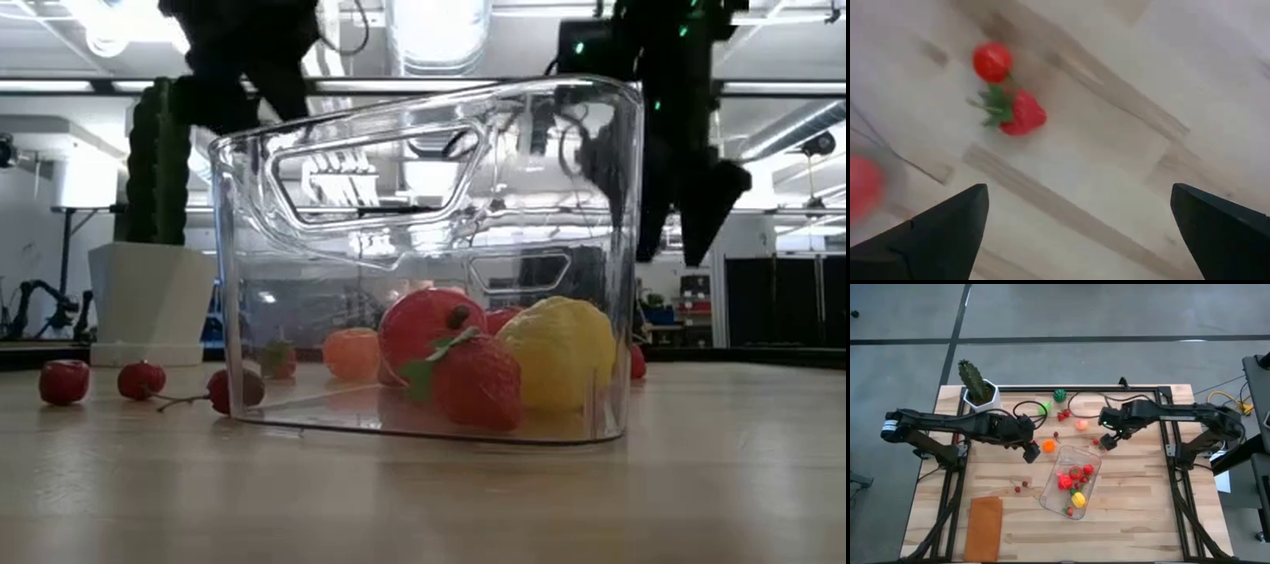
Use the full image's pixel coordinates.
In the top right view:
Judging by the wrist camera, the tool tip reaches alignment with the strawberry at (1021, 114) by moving up.
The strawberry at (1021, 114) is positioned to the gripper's left.
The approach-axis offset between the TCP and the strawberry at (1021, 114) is 0.075 m.
